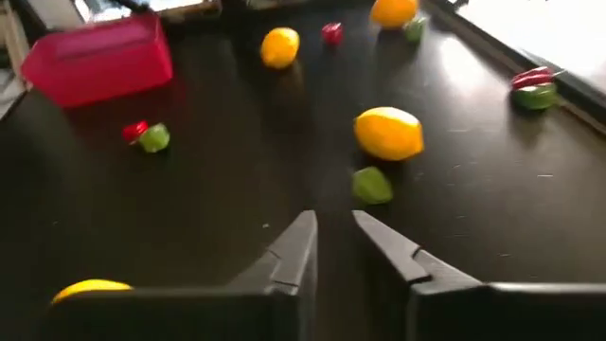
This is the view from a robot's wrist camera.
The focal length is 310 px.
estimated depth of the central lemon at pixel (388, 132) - 297 millimetres
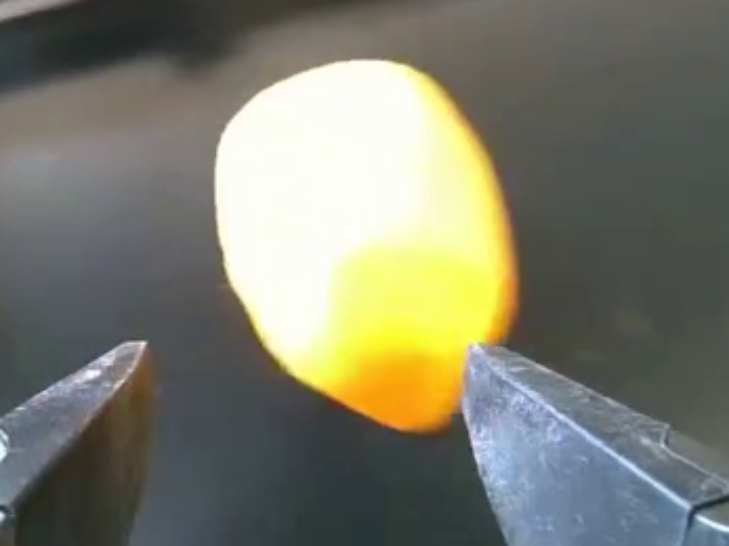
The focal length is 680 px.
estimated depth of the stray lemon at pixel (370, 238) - 115 millimetres
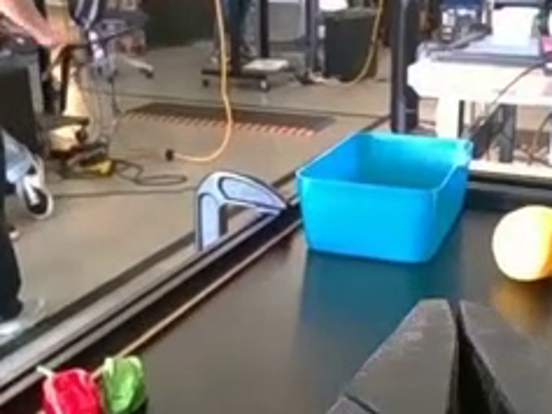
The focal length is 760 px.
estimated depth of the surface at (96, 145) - 3860 millimetres
